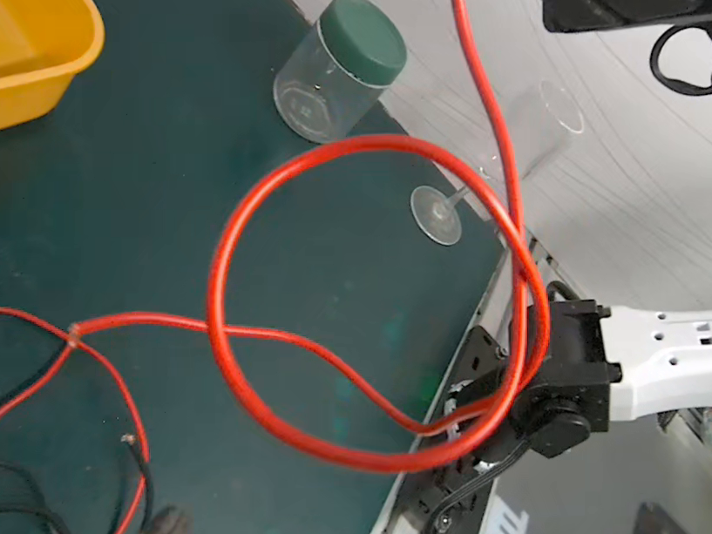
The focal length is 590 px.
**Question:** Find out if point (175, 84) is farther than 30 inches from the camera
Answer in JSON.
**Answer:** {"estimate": false}

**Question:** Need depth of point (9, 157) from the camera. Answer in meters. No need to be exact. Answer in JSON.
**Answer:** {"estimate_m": 0.38}

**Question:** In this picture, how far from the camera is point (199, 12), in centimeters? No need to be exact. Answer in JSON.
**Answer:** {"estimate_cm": 55}

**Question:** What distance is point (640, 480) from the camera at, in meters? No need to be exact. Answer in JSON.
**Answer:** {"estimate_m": 0.62}

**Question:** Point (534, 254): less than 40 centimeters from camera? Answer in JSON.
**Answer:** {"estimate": false}

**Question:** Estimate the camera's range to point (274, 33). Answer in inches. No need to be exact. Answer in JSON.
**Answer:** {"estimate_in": 24}

